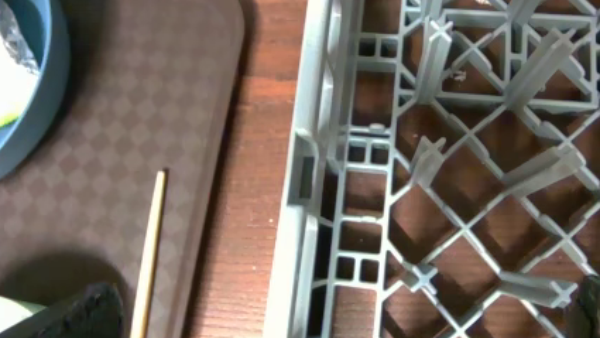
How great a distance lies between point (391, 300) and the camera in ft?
0.870

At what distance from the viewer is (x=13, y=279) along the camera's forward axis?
30.8cm

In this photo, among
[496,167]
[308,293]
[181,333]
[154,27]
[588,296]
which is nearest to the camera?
[588,296]

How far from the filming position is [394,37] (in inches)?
10.91

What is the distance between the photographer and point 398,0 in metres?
0.293

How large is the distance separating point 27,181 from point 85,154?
0.042m

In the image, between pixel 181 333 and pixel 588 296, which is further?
pixel 181 333

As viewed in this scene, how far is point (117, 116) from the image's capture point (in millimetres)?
318

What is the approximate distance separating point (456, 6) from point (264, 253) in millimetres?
198

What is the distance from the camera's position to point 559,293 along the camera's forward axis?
16.9cm

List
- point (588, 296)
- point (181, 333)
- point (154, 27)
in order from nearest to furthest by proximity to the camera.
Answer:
point (588, 296), point (181, 333), point (154, 27)

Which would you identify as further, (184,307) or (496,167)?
(184,307)

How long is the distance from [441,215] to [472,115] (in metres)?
0.064

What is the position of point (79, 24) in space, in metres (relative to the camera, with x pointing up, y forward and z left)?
(0.104, 0.337, 0.157)

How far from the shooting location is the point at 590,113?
0.834 ft

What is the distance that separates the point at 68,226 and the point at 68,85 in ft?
0.321

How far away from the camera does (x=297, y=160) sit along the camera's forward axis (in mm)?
189

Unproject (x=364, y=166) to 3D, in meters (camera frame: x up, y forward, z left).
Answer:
(0.002, 0.265, -0.038)

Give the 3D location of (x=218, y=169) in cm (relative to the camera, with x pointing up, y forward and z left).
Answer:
(0.0, 30.2, 5.2)

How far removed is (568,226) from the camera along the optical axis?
245 mm

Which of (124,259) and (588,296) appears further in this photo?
(124,259)

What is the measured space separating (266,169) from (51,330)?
218 millimetres

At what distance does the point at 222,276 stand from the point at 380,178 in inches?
4.46
